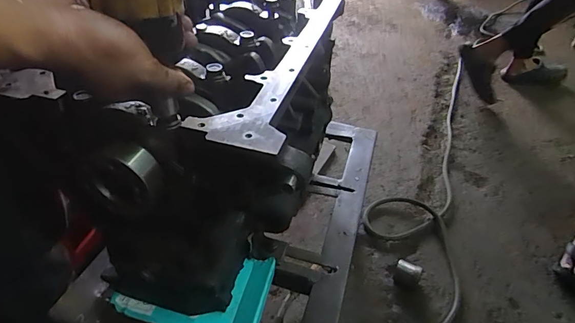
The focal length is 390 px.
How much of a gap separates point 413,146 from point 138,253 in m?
1.176

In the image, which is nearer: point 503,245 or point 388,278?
point 388,278

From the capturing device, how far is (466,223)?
1.129 m

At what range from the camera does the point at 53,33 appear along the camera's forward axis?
23.4 centimetres

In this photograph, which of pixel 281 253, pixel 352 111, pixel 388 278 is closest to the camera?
pixel 281 253

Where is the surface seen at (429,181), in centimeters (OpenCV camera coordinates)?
(46.9, 6.5, 128.6)

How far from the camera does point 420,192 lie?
1.230 meters

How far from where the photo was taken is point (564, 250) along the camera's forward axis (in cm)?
105.2

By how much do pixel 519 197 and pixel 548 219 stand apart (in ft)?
0.400

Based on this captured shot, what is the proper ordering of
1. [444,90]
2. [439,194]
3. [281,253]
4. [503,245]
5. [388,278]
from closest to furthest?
[281,253] → [388,278] → [503,245] → [439,194] → [444,90]

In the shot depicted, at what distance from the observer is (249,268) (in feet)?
1.981

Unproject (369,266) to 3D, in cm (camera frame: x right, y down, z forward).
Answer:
(21.1, 26.9, 99.7)

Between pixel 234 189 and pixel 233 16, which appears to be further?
pixel 233 16

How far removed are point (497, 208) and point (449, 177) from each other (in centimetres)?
17.2

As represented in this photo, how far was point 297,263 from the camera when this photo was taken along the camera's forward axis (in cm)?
62.5

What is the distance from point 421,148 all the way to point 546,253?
51.6 cm

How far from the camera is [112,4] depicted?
264mm

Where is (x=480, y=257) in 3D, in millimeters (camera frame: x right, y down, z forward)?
(520, 259, 1047)

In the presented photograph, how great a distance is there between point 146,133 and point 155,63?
94mm

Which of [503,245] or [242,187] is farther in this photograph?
[503,245]

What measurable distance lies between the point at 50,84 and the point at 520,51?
223.6 centimetres

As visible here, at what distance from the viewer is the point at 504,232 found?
1.122 metres

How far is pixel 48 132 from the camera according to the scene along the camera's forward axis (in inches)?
15.09
